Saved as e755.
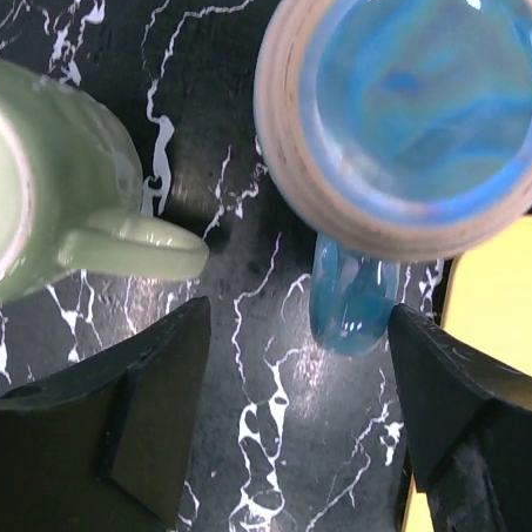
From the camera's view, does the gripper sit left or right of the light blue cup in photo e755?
left

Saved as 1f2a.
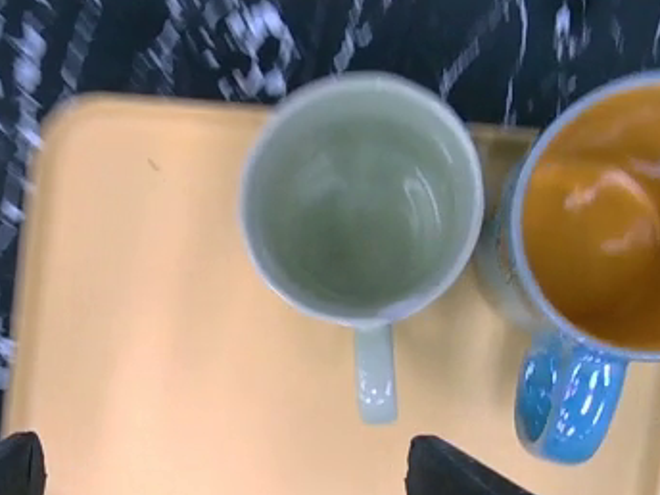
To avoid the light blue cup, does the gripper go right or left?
left

